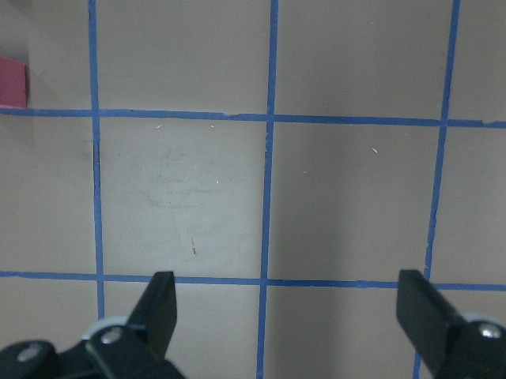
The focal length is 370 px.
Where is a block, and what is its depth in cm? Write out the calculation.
Pixel: (13, 78)
Endpoints: (13, 60), (13, 107)
Size in pixels = 107 − 60 = 47 px
Physical size ≈ 6.0 cm
Distance from the camera = focal length × physical size / size in pixels = 370 × 6.0 / 47 = 47.2 cm
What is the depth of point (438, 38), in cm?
49.3
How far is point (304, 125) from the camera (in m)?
0.510
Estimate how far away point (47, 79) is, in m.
0.498
